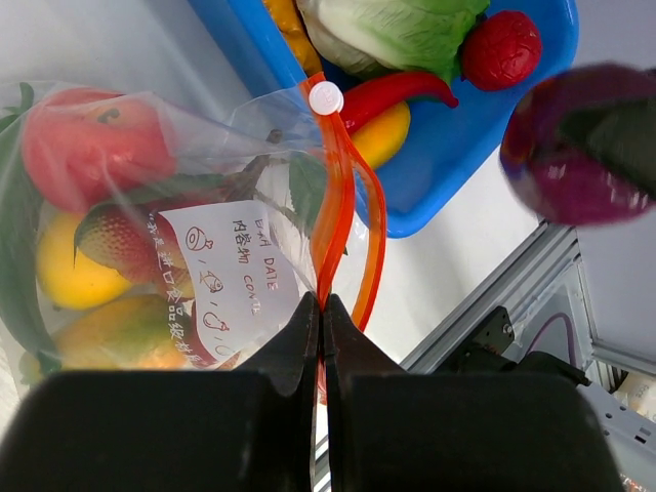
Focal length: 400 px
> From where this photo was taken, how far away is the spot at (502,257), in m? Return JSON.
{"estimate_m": 0.58}
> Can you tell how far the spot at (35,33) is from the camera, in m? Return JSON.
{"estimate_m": 0.26}
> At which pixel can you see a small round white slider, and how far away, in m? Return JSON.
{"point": [326, 96], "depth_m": 0.18}
